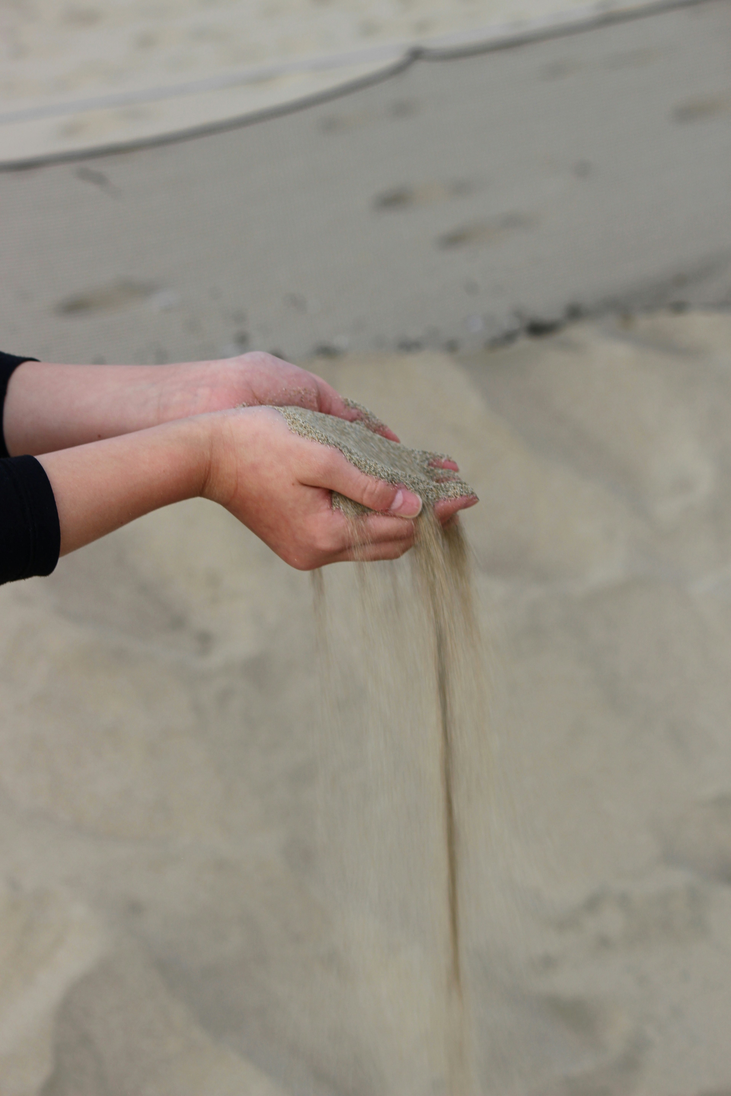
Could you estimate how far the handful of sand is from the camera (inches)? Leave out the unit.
32.2

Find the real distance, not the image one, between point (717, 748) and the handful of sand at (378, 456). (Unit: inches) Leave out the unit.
14.2

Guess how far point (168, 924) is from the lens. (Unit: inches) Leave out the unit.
34.4

